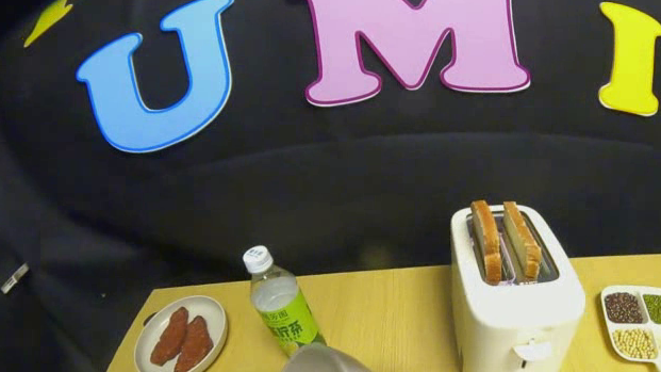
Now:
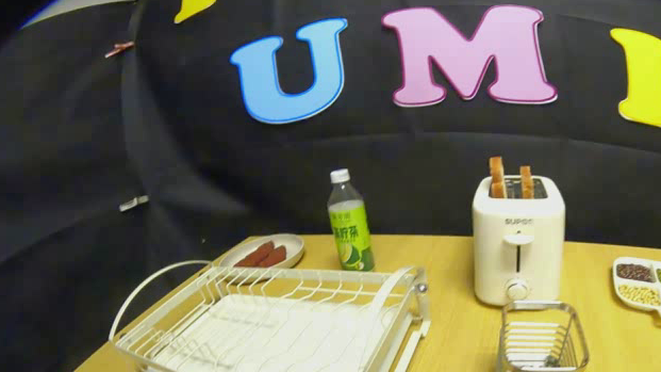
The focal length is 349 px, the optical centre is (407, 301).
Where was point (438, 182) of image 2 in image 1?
[377, 202]
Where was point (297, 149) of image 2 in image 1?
[184, 178]
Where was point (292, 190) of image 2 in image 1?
[189, 224]
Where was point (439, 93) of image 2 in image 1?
[371, 83]
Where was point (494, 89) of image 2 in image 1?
[449, 74]
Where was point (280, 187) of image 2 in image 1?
[174, 223]
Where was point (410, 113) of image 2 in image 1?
[331, 114]
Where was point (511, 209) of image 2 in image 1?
[520, 309]
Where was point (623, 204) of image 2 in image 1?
[592, 203]
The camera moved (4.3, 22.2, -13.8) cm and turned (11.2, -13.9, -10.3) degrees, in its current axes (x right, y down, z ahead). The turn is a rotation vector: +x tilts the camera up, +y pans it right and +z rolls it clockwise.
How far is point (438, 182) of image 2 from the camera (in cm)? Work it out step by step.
Match in image 1: (377, 202)
Lens distortion: too large to triangulate
Estimated depth ≈ 71.7 cm
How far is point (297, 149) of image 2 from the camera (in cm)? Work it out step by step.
Match in image 1: (184, 178)
Lens distortion: too large to triangulate
Estimated depth ≈ 71.9 cm
